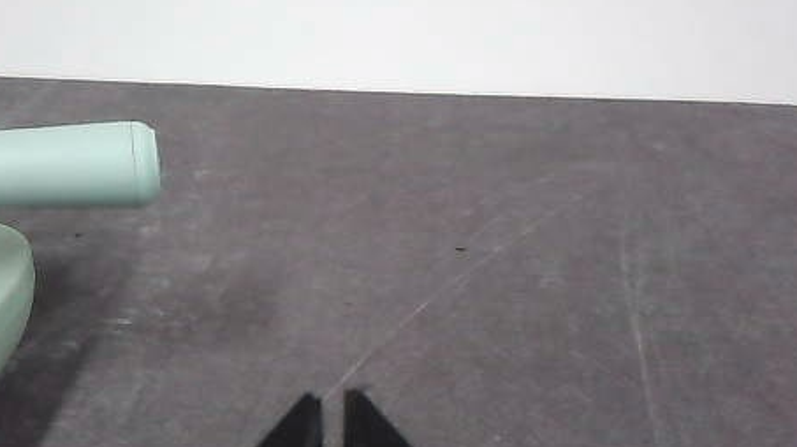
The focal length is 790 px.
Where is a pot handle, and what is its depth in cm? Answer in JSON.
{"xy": [78, 162], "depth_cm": 27.8}
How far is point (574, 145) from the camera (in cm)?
62.6
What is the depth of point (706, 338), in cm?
39.5
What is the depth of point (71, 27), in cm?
71.0
